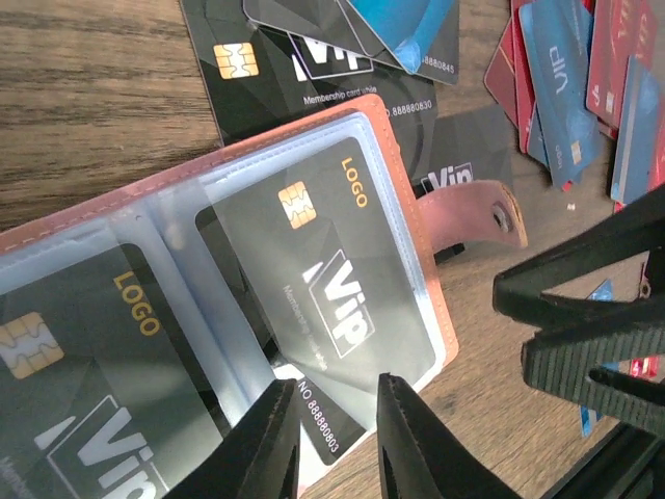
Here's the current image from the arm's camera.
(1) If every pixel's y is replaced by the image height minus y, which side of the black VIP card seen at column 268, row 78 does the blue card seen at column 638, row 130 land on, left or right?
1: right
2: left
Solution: 1: right
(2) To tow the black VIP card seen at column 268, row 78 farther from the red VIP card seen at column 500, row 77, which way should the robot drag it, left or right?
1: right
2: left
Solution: 2: left
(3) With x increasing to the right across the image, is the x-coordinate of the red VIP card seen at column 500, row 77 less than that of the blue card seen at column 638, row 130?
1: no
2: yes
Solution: 2: yes
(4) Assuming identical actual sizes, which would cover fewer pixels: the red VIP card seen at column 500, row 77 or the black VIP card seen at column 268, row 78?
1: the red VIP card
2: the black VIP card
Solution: 1: the red VIP card
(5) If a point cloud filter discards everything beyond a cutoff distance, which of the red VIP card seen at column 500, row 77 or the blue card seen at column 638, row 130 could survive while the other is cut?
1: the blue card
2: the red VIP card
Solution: 2: the red VIP card
